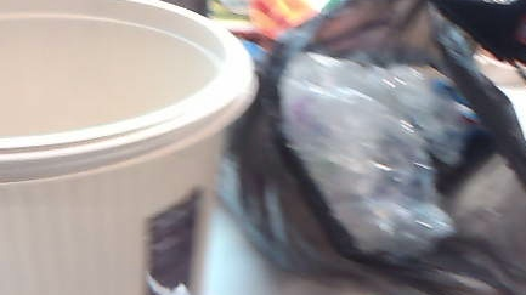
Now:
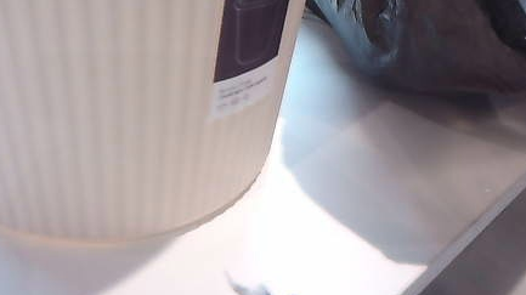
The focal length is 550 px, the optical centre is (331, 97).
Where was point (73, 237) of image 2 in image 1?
out of view
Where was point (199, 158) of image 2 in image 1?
out of view
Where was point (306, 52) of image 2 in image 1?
[223, 237]
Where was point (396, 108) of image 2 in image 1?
[299, 282]
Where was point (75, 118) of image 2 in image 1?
out of view
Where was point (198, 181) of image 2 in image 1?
out of view
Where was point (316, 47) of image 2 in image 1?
[231, 230]
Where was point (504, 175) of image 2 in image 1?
out of view
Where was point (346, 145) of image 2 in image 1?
out of view
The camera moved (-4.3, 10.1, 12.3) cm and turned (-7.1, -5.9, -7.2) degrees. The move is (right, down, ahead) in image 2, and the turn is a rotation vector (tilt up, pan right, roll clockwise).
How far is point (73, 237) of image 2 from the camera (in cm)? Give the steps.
In image 1: out of view, so can't triangulate
Depth ~ 27.2 cm
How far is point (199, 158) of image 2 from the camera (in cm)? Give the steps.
In image 1: out of view, so can't triangulate
Depth ~ 26.9 cm
